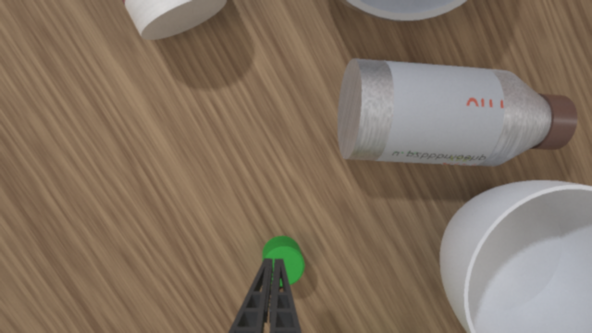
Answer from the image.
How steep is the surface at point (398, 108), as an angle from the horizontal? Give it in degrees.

approx. 4 deg

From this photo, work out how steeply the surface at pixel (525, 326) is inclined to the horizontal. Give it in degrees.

approx. 71 deg

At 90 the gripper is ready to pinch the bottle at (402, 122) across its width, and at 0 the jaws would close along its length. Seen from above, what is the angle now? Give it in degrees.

approx. 3 deg

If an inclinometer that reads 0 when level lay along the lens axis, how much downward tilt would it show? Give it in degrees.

approx. 80 deg

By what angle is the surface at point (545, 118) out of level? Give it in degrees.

approx. 29 deg

